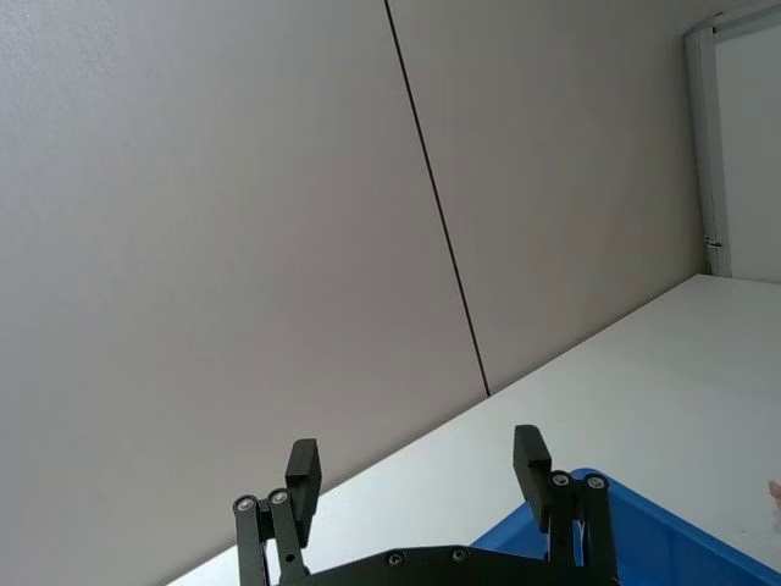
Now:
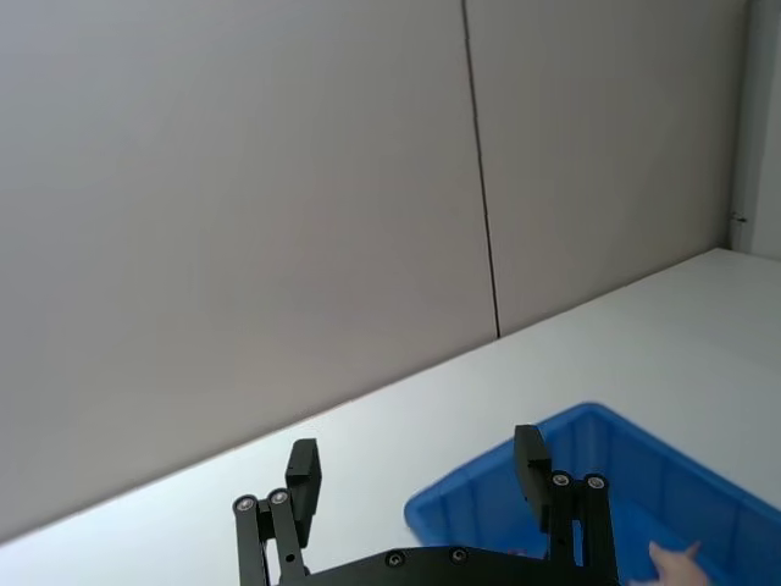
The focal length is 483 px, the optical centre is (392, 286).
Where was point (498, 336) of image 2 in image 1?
[488, 393]
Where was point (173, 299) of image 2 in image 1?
[138, 402]
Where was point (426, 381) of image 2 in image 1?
[416, 453]
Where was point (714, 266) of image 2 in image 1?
[697, 294]
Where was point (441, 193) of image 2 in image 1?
[408, 257]
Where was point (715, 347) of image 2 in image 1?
[710, 383]
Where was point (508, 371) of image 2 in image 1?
[499, 433]
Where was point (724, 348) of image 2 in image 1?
[718, 383]
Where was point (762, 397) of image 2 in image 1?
[765, 435]
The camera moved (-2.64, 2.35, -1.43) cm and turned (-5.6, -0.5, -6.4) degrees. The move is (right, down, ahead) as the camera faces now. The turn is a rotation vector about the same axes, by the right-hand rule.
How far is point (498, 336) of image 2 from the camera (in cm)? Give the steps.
Same point in image 1: (488, 393)
Lens distortion: small
With the camera's turn undone = (488, 393) rotated by (5.6, 0.5, 6.4) degrees = (481, 355)
Disparity in y = 355 - 336 = 19 px
Pixels from centre = 355 - 286 = 69 px
Depth = (focal length × move down - pixels from centre × move ahead) / disparity = (483 × 2.35 - 69 × (-1.43)) / 19 = (1135.05 - (-98.67)) / 19 = 1233.72 / 19 = 64.9 cm
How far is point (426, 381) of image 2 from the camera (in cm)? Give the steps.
Same point in image 1: (416, 453)
Lens distortion: small
With the camera's turn undone = (416, 453) rotated by (5.6, 0.5, 6.4) degrees = (404, 404)
Disparity in y = 404 - 381 = 23 px
Pixels from centre = 404 - 286 = 118 px
Depth = (focal length × move down - pixels from centre × move ahead) / disparity = (483 × 2.35 - 118 × (-1.43)) / 23 = (1135.05 - (-168.74)) / 23 = 1303.79 / 23 = 56.7 cm
